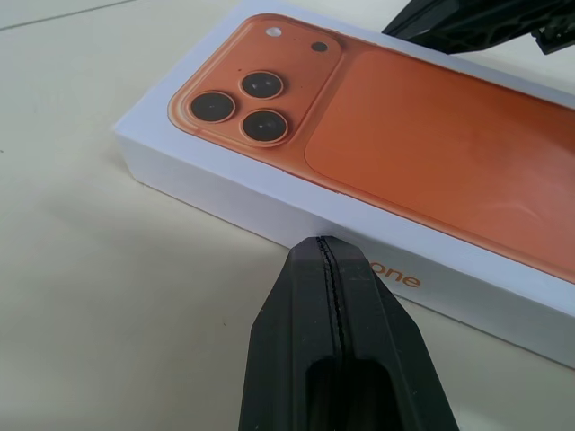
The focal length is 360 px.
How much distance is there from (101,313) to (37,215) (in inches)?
1.76

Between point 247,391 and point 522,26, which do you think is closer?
point 247,391

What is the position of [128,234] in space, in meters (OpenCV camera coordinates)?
(-0.052, 0.006, 0.115)

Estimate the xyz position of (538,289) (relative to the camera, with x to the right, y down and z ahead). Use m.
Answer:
(0.059, 0.017, 0.083)

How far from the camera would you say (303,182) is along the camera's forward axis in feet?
0.308

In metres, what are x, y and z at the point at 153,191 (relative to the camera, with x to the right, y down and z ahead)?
(-0.049, -0.009, 0.127)

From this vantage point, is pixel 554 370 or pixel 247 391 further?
pixel 554 370

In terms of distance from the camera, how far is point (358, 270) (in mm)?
71

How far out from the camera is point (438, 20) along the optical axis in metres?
0.137

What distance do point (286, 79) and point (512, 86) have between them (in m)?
0.082

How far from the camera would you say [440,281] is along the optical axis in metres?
0.090

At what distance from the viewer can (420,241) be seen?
0.086 meters

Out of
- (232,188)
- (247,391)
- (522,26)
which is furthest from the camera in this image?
(522,26)

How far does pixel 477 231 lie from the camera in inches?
3.51

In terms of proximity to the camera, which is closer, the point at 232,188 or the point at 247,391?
the point at 247,391

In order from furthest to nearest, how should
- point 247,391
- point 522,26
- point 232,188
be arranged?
point 522,26
point 232,188
point 247,391

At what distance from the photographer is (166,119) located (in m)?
0.103

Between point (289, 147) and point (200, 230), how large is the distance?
4.3 centimetres

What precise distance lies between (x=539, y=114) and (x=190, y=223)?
0.125 m

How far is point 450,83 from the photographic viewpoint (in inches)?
4.94

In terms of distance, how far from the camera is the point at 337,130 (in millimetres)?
105

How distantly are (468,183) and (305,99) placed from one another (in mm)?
55
